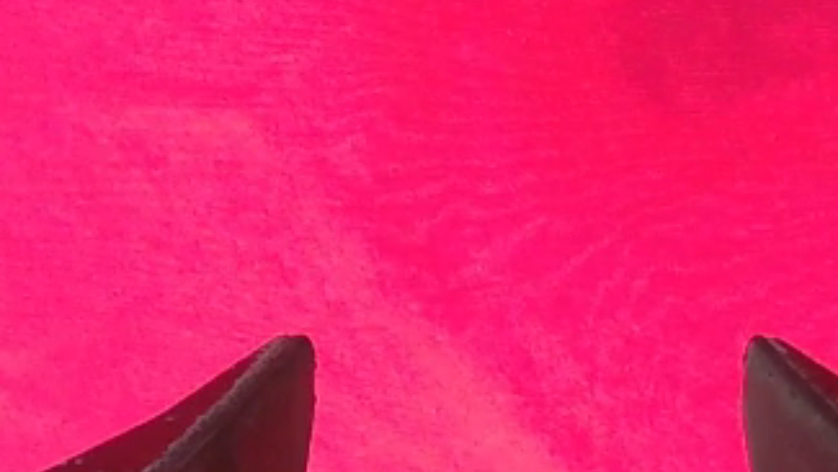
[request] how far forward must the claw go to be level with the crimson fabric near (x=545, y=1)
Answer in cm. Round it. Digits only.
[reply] 6
